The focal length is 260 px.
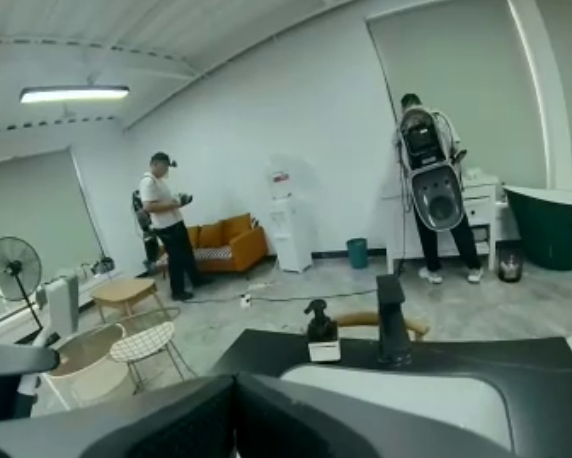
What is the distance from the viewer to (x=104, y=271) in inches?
130.83

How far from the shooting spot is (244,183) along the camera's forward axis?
3.262 meters

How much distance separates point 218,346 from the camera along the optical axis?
5.872ft

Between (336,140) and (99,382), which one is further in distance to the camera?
(336,140)

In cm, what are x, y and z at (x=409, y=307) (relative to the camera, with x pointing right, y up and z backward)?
(93.3, -56.2, -182.0)

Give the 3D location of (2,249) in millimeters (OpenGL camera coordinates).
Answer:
(-3094, -156, -1790)

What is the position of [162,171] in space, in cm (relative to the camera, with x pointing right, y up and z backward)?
(-124.5, 61.9, -241.3)

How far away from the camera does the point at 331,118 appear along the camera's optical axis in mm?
2686

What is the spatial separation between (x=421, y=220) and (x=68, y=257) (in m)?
4.420

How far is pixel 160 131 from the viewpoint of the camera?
352.9 centimetres

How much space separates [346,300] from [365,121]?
70.11 inches

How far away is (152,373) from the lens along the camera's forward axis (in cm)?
151.8

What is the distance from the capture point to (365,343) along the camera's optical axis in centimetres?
55.6

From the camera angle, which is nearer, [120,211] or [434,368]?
[434,368]

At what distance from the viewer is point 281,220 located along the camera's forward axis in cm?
281.6

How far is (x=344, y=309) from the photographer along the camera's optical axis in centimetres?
200.5

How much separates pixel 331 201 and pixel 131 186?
10.937 feet

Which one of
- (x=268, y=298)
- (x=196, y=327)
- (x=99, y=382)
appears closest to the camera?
(x=99, y=382)

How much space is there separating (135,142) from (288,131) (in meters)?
2.710

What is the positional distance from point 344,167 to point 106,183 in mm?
3605

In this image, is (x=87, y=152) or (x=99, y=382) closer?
(x=99, y=382)

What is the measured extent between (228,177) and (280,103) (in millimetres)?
1146

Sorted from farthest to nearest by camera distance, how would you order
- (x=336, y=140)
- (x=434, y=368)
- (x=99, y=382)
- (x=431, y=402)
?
(x=336, y=140)
(x=99, y=382)
(x=434, y=368)
(x=431, y=402)
